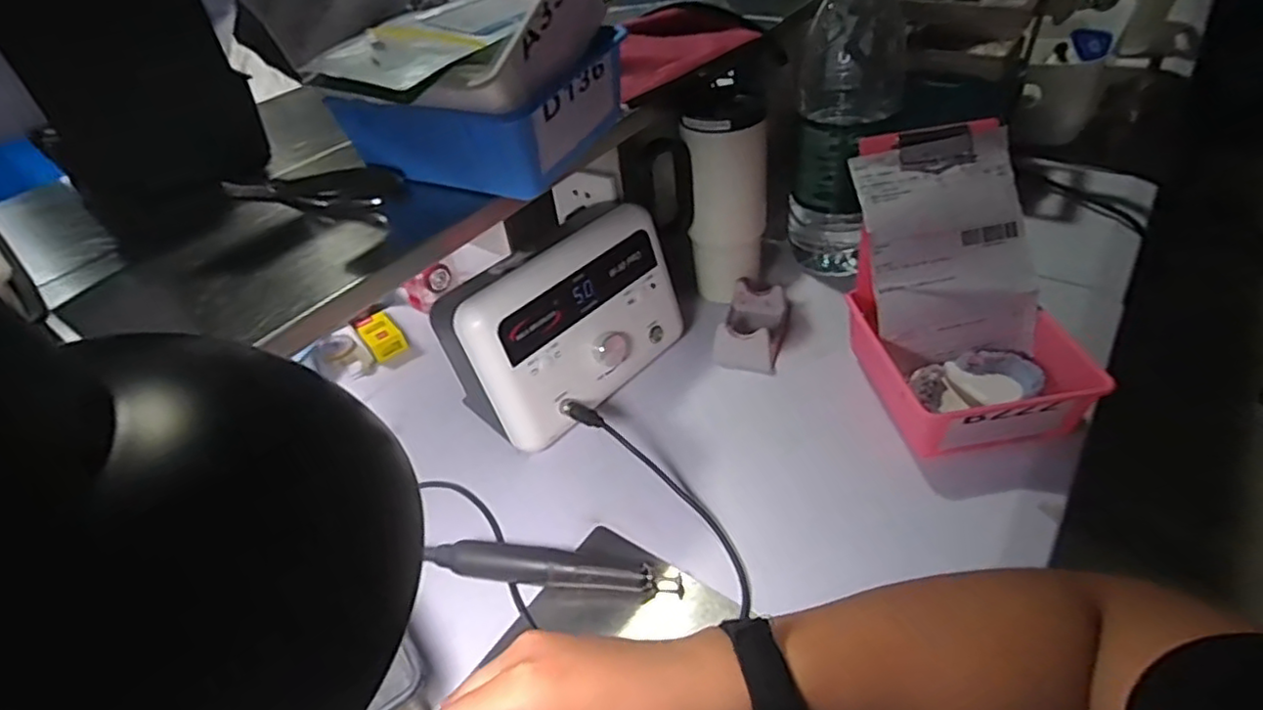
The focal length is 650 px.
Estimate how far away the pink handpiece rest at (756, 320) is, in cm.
66.6
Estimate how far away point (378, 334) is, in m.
0.714
